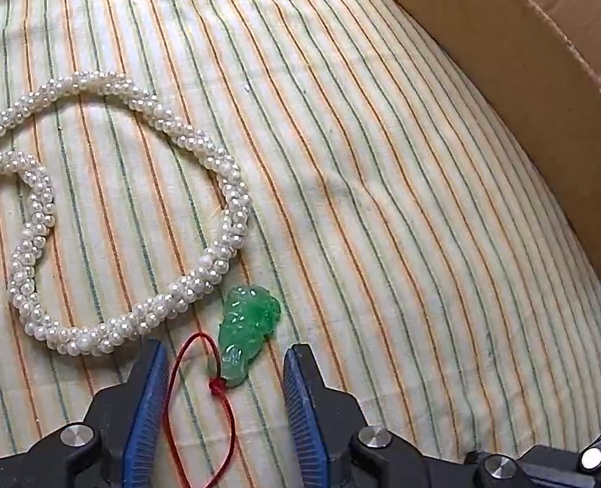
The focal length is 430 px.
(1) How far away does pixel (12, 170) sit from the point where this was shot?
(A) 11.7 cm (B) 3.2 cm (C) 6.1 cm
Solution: A
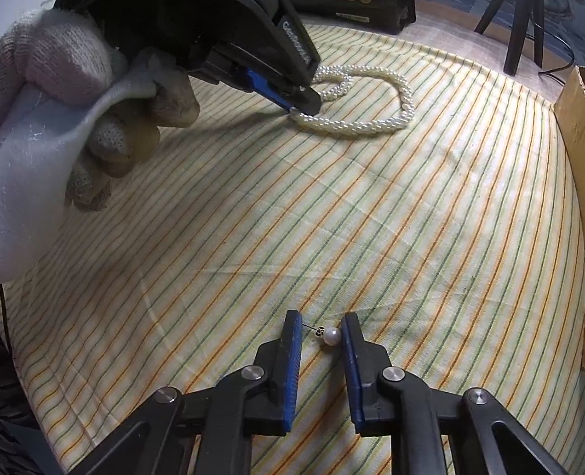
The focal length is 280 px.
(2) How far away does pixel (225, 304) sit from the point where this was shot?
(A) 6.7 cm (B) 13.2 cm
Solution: B
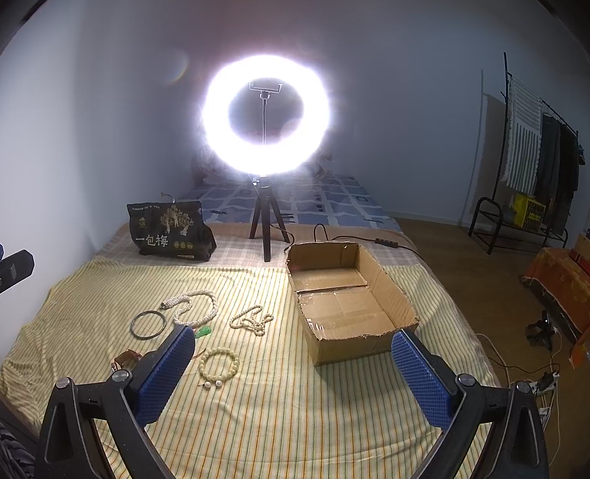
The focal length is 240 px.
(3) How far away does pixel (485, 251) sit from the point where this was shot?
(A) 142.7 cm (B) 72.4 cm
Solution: A
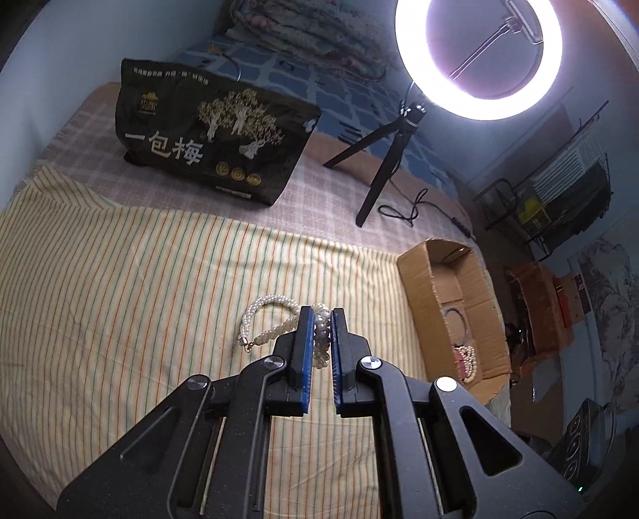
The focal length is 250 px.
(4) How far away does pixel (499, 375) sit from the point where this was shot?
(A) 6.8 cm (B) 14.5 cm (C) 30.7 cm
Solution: C
